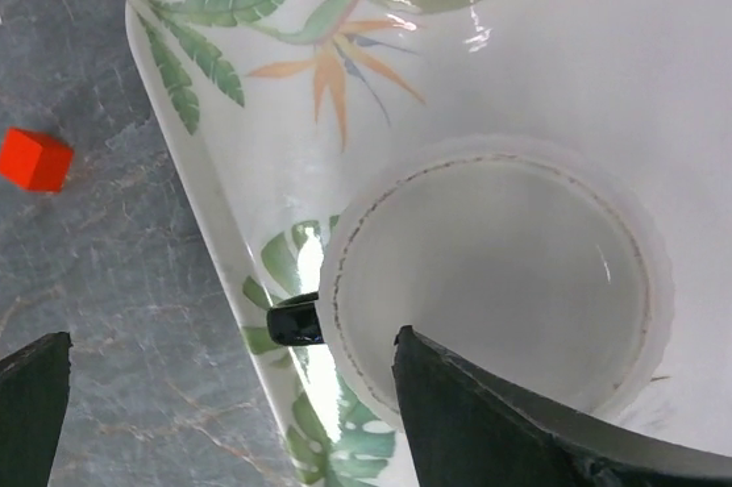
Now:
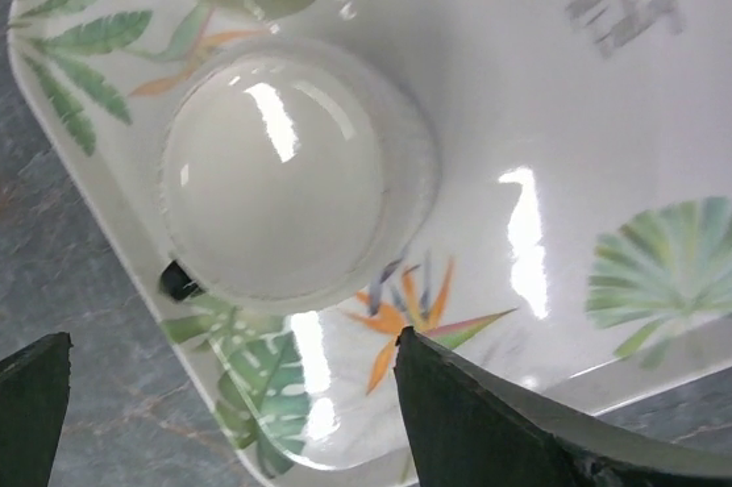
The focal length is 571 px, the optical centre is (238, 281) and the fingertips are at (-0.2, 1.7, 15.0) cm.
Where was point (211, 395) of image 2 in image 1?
[282, 418]
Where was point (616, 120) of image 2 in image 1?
out of view
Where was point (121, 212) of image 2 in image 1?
[215, 201]
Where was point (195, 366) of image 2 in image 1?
[269, 382]
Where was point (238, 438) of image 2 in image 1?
[306, 472]
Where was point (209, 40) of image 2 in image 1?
[352, 26]
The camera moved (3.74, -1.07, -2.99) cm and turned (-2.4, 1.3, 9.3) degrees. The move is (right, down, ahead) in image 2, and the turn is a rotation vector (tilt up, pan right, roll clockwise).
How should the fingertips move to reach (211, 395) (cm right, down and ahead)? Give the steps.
Same point in image 1: (282, 418)
Lens distortion: small
With the camera's turn undone = (282, 418) rotated by (2.4, -1.3, -9.3) degrees = (288, 385)
Parallax in x = 288 - 211 = 77 px
Pixels from centre = 288 - 238 = 50 px
Depth = (focal length * move right - pixels from centre * move ahead) / parallax = (571 * 3.74 - 50 * (-2.99)) / 77 = (2135.54 - (-149.5)) / 77 = 2285.04 / 77 = 29.7 cm
Right of the camera = (x - centre x) * depth / focal length = (211 - 238) * 29.7 / 571 = -1.4 cm
Down from the camera = (y - centre y) * depth / focal length = (395 - 281) * 29.7 / 571 = 5.9 cm
From the fingertips = (right, down, depth) - fingertips = (-1.4, 5.9, 29.7) - (-0.2, 1.7, 15.0) = (-1.2, 4.2, 14.7) cm
Between the fingers? no
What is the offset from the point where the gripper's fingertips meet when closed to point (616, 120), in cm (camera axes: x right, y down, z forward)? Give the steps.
Same point in image 1: out of view, so can't triangulate
Depth by eye ~ 21.6 cm
Right of the camera ~ 14.5 cm
Down from the camera ~ -6.2 cm
From the fingertips = (right, down, depth) - fingertips = (14.5, -6.2, 21.6) - (-0.2, 1.7, 15.0) = (14.7, -7.9, 6.6) cm
Between the fingers? no
